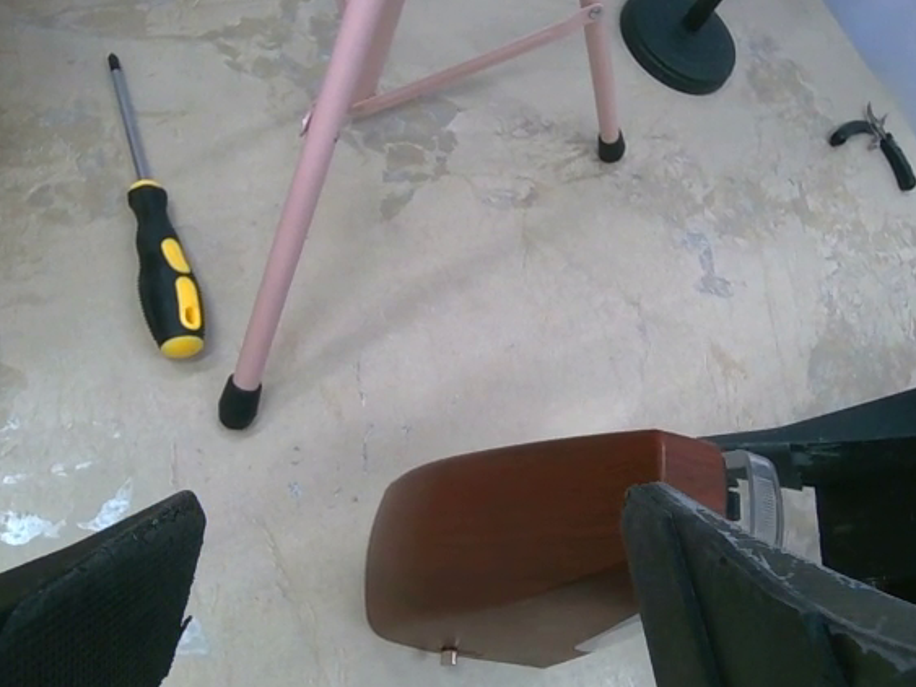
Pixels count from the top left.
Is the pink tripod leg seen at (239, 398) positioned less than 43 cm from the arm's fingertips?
Yes.
